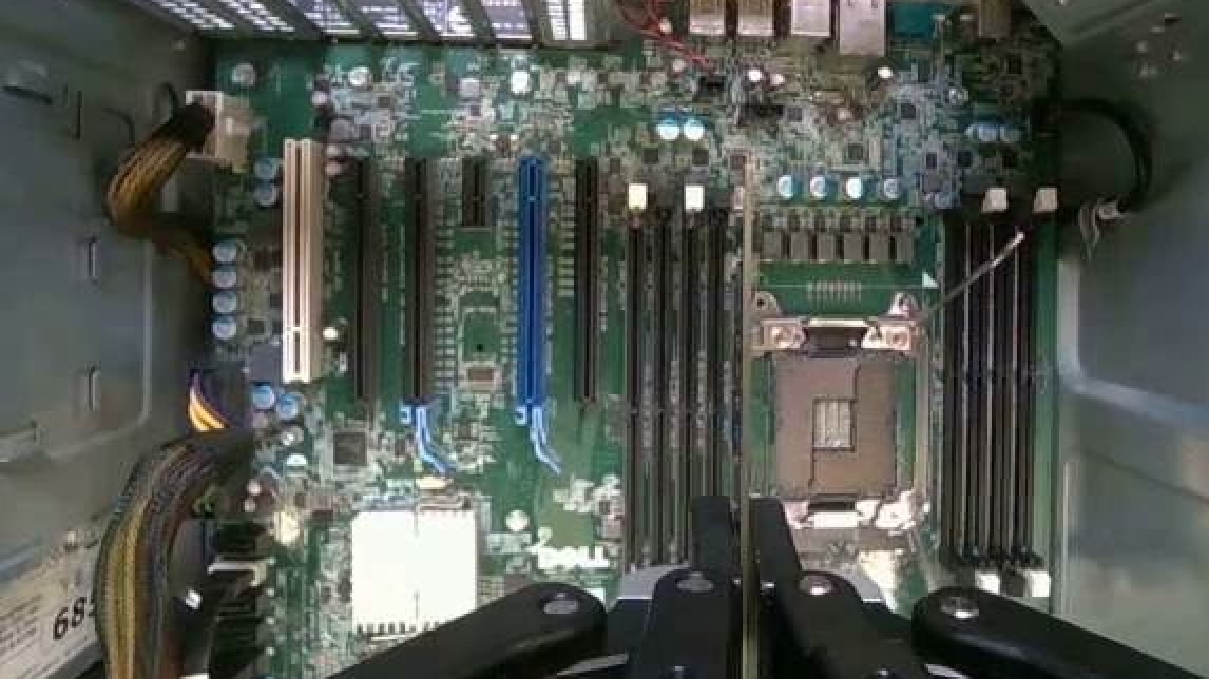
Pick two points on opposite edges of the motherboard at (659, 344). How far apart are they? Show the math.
Actual size ≈ 31.1 cm
Opposite edges: (216, 370), (1050, 322)
Size in pixels = √((1050 - 216)² + (370 - 322)²) = 835 px
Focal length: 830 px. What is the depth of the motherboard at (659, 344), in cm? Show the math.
Distance = focal length × actual size / size in pixels = 830 × 31.1 / 835 = 30.9 cm
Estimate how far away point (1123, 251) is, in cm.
29.5
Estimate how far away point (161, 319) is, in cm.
27.8
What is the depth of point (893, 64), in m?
0.324
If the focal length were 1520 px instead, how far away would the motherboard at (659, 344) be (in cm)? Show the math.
Distance = focal length × actual size / size in pixels = 1520 × 31.1 / 835 = 56.6 cm
